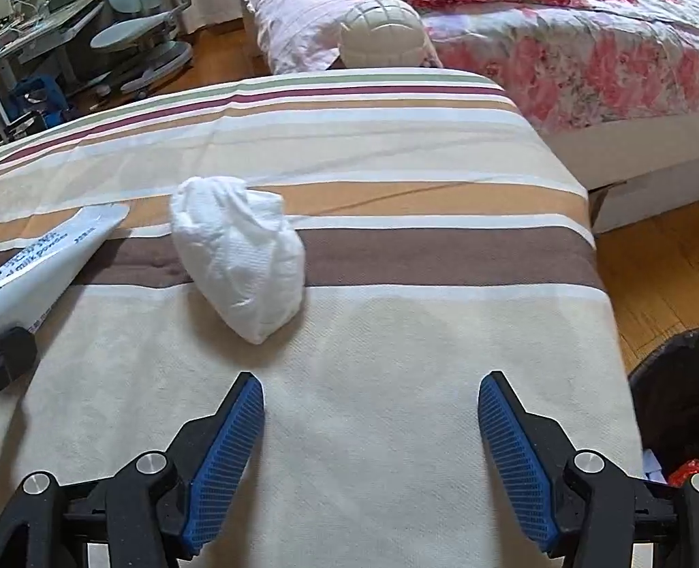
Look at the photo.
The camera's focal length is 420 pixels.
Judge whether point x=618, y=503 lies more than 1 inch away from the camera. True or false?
true
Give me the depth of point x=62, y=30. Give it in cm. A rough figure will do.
Its depth is about 131 centimetres.
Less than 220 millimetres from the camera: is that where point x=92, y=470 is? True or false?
true
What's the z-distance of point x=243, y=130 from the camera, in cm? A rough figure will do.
Around 23 centimetres.
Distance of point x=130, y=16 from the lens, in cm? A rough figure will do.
Looks like 181 centimetres.
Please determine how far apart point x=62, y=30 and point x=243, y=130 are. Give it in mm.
Roughly 1964 millimetres.
